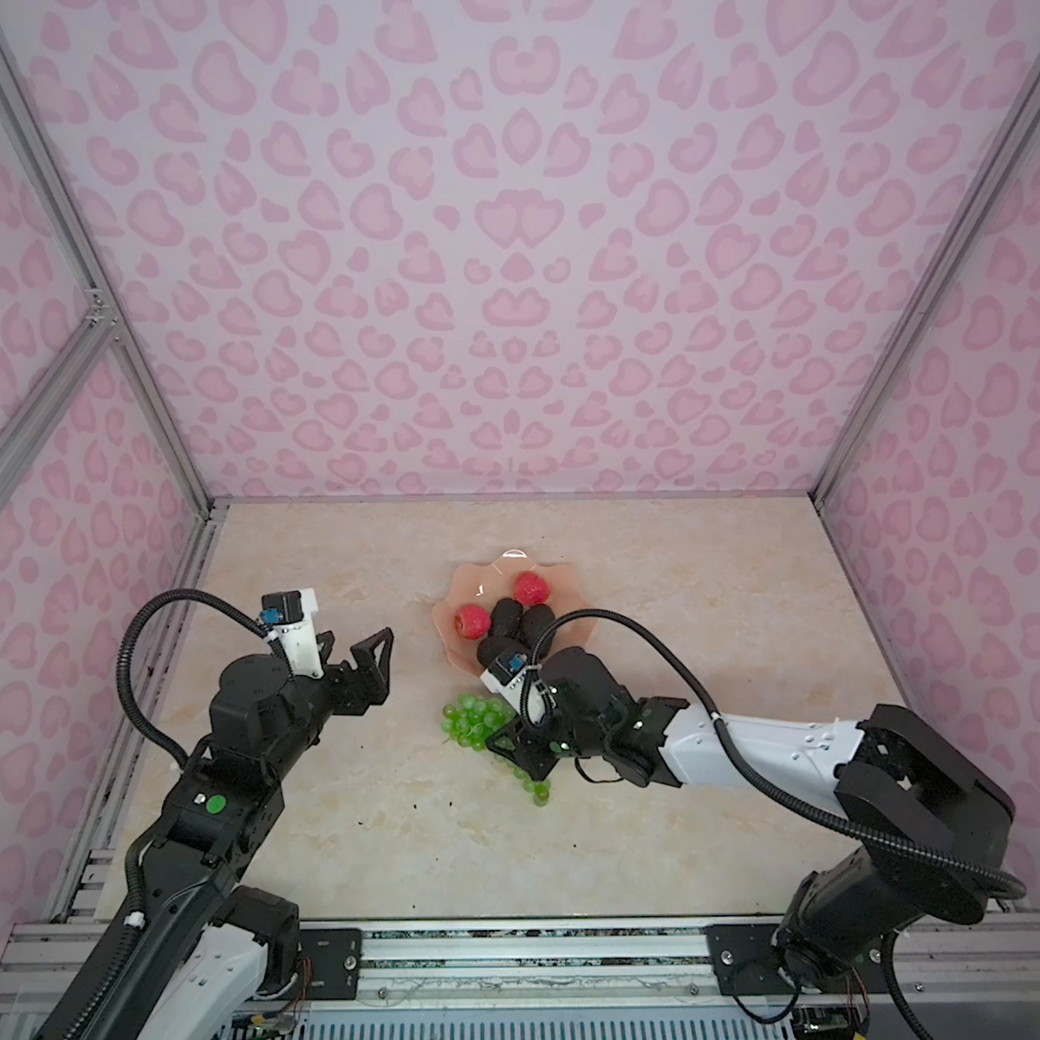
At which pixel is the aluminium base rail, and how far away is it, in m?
(327, 979), 0.734 m
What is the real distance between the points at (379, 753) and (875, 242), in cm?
99.9
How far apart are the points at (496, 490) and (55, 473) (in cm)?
72.0
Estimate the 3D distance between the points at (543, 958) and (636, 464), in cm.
81.7
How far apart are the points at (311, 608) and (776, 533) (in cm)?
89.3
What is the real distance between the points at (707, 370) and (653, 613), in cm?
41.1
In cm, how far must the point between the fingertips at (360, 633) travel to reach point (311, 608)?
10.5
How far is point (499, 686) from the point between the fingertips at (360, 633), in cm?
17.7
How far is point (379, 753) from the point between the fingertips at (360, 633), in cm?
25.2
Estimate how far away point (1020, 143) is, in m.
0.778
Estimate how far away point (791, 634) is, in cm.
104.0
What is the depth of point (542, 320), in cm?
99.8
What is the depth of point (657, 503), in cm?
123.6
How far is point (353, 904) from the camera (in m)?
0.802
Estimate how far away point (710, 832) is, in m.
0.850
